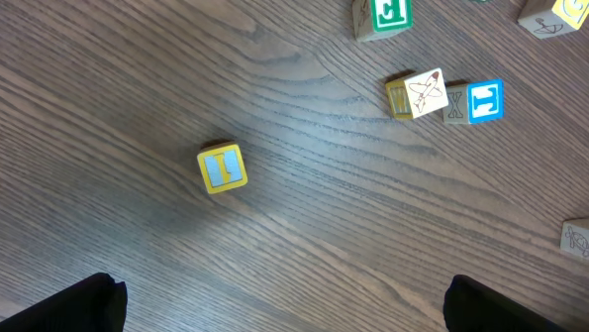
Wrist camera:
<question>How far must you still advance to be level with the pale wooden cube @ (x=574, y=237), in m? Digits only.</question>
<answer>0.178</answer>
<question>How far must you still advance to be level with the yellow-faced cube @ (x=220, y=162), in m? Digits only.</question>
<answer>0.135</answer>
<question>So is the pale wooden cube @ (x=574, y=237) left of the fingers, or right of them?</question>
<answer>right</answer>
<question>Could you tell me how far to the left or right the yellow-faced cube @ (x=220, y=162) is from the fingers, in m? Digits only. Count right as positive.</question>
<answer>-0.037</answer>
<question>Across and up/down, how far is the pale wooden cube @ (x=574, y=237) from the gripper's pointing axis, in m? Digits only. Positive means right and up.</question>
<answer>(0.287, -0.111)</answer>
